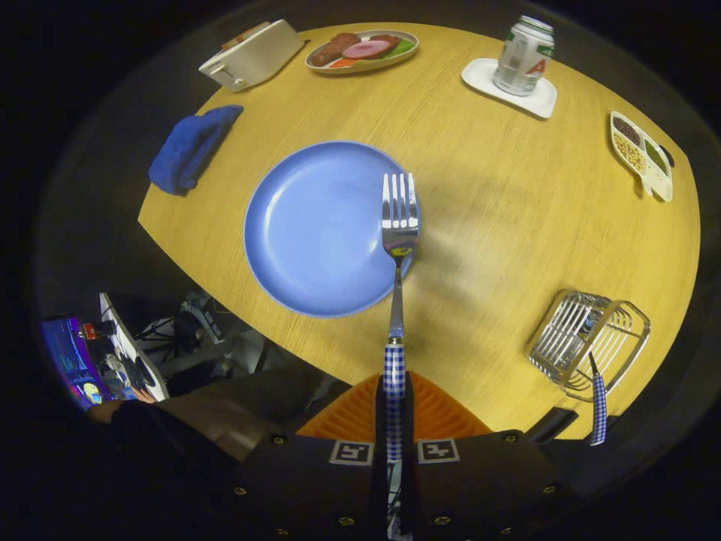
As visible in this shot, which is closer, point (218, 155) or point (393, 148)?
point (393, 148)

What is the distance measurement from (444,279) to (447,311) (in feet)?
0.12

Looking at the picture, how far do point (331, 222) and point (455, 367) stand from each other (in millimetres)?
229

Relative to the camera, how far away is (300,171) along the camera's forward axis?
266 mm

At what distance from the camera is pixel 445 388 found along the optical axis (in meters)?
0.24

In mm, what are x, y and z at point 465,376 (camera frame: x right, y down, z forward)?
(113, 135, 231)

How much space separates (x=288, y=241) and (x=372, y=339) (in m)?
0.16

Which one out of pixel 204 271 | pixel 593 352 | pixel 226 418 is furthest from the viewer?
pixel 204 271

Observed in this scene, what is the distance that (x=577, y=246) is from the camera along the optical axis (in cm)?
19.7

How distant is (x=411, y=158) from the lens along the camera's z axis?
25.2cm

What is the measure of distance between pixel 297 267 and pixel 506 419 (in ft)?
1.11

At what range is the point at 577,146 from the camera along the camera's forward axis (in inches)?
7.44

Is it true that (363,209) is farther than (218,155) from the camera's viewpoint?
No

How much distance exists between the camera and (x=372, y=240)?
257mm

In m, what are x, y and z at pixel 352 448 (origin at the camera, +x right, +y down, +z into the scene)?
(-0.006, 0.068, 0.062)

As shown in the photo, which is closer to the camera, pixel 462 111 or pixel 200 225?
pixel 462 111

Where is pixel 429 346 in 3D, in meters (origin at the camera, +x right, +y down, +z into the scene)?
(0.072, 0.094, 0.244)

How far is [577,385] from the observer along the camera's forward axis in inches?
7.31

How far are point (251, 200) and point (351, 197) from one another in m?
0.12

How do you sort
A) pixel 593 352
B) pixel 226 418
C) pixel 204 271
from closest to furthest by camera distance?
pixel 593 352
pixel 226 418
pixel 204 271

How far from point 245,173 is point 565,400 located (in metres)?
0.58

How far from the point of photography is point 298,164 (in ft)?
0.85

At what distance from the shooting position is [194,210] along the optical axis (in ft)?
1.12
